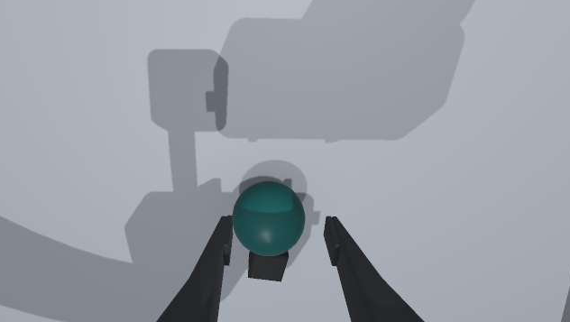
Quick one: the surface at column 462, row 166 nearer the lens than the ball located at column 268, row 218?
[a] No
[b] Yes
=> a
The ball located at column 268, row 218 to the surface at column 493, row 169, how far?
[a] 9.6 inches
[b] 4.3 inches
[c] 6.4 inches
=> c
Camera distance of the cube located at column 267, row 266?
[a] 2.5 inches
[b] 8.1 inches
[c] 4.5 inches
[d] 1.4 inches
=> b
Between the cube located at column 267, row 266 and the surface at column 562, row 281, what's the distance?
[a] 10.3 inches
[b] 22.1 inches
[c] 15.1 inches
=> a
